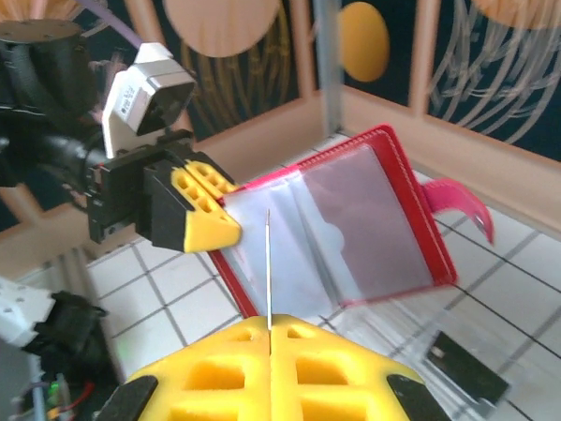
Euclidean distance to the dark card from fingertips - 43.0 centimetres.
